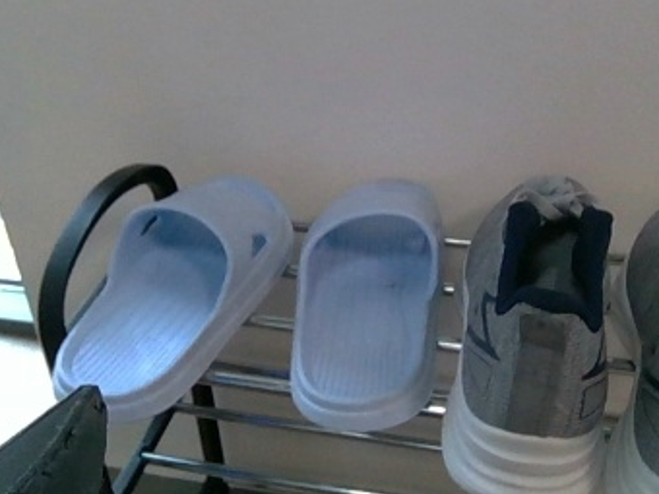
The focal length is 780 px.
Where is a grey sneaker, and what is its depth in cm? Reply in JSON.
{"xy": [524, 434], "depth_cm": 36.2}
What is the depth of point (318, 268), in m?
0.53
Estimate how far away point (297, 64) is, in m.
0.58
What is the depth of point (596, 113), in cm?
56.1
